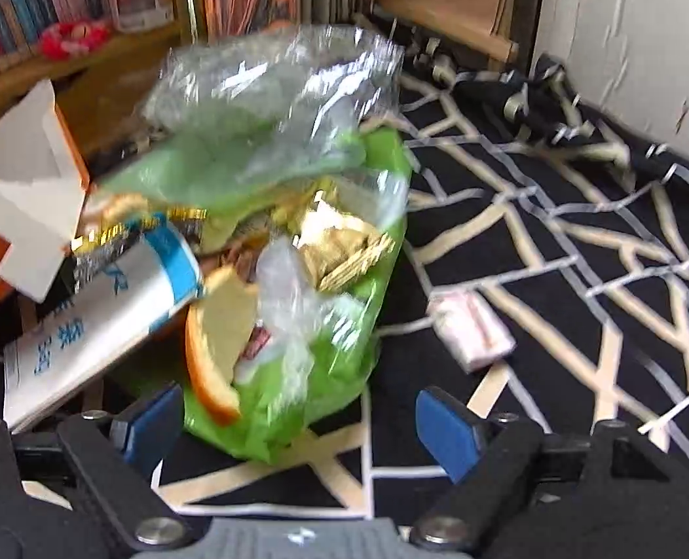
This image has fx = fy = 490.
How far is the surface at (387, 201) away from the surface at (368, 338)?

Around 7.1 centimetres.

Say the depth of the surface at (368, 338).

Around 20.2 centimetres.

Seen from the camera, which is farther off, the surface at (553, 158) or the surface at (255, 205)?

The surface at (553, 158).

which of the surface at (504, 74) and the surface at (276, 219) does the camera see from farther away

The surface at (504, 74).

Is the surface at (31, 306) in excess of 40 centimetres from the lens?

Nope.

